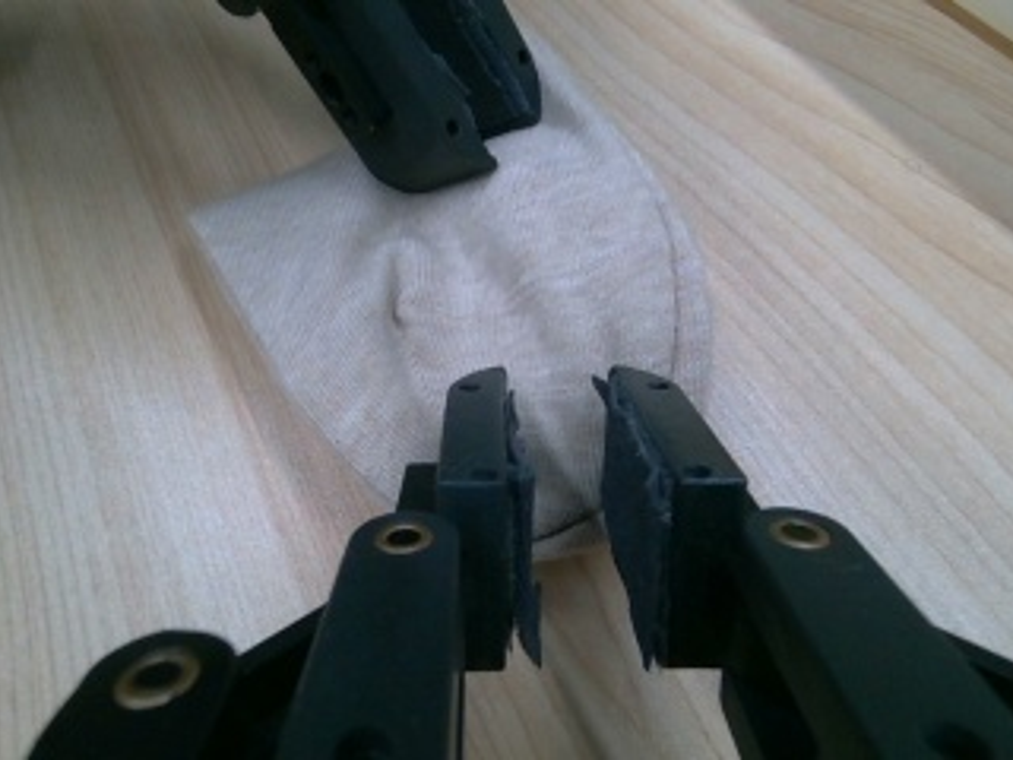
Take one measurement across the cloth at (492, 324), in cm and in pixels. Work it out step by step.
Physical size ≈ 6.5 cm
Endpoints: (317, 419), (682, 223)
Size in the image = √((682 − 317)² + (419 − 223)²) = 414 px
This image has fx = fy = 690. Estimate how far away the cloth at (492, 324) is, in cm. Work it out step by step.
Depth = focal length × physical size ÷ size in the image = 690 × 6.5 ÷ 414 = 10.8 cm
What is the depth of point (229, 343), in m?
0.137
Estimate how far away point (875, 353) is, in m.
0.129
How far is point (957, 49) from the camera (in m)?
0.168
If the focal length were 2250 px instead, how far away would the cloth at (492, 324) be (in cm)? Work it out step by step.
Depth = focal length × physical size ÷ size in the image = 2250 × 6.5 ÷ 414 = 35.3 cm
